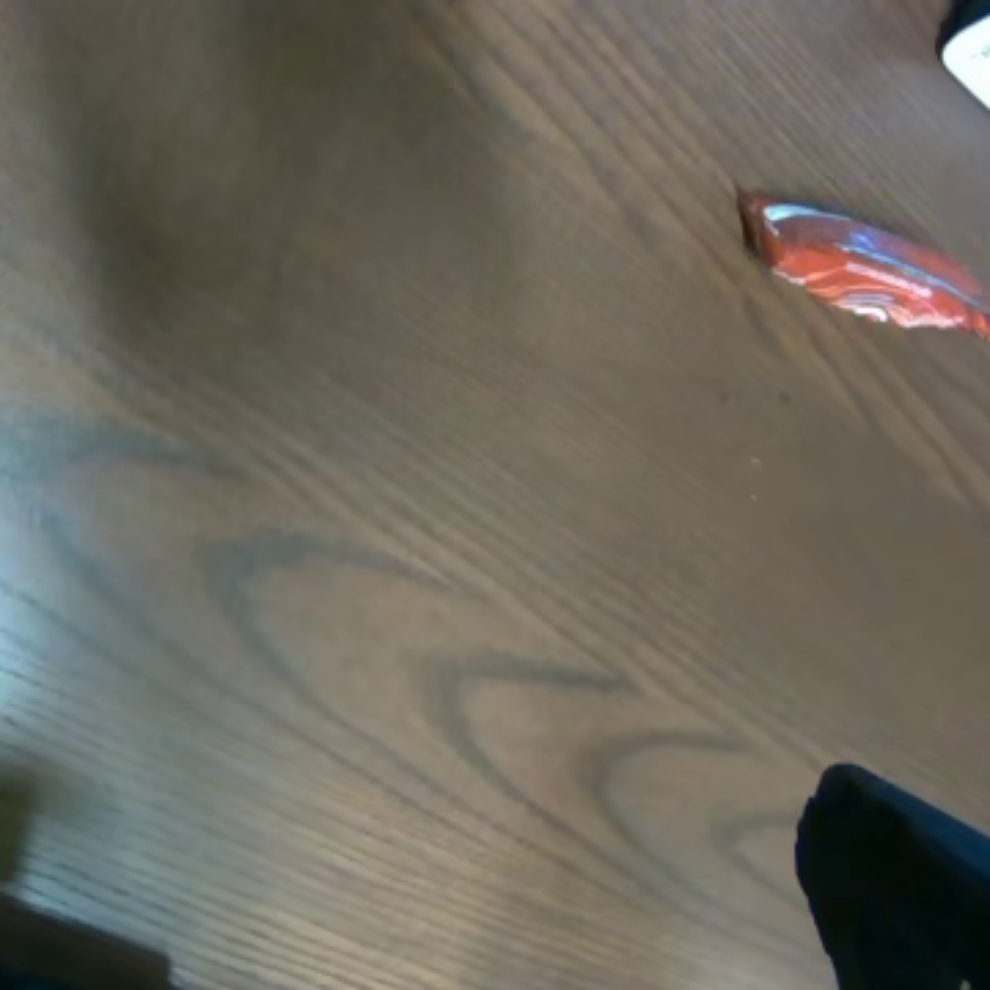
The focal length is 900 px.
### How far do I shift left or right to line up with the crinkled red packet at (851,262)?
Right 23.0 centimeters.

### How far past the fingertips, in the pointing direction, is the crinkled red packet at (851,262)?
36.2 centimeters.

